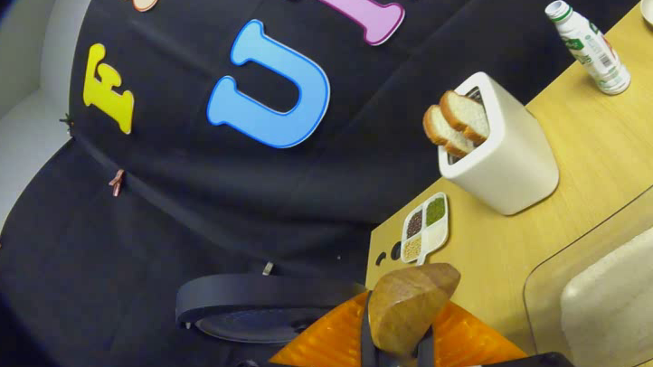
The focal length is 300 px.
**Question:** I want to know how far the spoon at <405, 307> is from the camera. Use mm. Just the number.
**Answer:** 90

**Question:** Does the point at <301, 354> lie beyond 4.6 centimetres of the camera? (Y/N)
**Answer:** Y

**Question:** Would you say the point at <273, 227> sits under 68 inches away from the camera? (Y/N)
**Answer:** Y

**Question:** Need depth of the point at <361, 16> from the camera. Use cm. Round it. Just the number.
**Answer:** 52

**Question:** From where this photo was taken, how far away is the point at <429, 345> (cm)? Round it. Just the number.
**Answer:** 8

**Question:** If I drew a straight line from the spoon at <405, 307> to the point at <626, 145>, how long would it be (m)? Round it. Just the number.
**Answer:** 0.42

